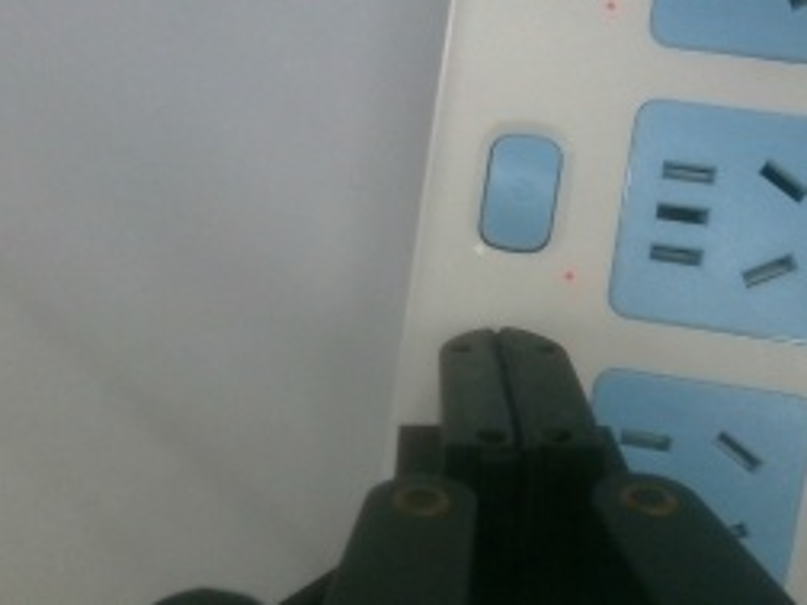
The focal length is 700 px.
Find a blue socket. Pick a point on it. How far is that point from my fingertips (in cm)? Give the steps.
Where the fingertips would meet: pixel (489, 379), depth: about 11.2 cm
Blue socket: pixel (738, 222), depth: about 10.7 cm
Forward = object depth - fingertip depth = 10.7 - 11.2 = -0.5 cm
Right of the fingertips: about 3.8 cm
Down from the fingertips: about -2.4 cm
Straight-line distance = sqrt(forward^2 + right^2 + down^2) = sqrt((-0.5)^2 + 3.8^2 + (-2.4)^2) = 4.5 cm
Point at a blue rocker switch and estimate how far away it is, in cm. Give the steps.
Location: (520, 193)
Edges: (510, 251), (530, 135)
Span in pixels = sqrt((530 - 510)^2 + (251 - 135)^2) = 118 px
Real span: about 1.9 cm
Distance from the camera = focal length * real span / span in pixels = 700 * 1.9 / 118 = 11.3 cm
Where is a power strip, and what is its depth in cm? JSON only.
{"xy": [651, 196], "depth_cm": 10.8}
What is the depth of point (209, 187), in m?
0.144
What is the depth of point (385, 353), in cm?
14.2
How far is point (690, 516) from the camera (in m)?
0.069
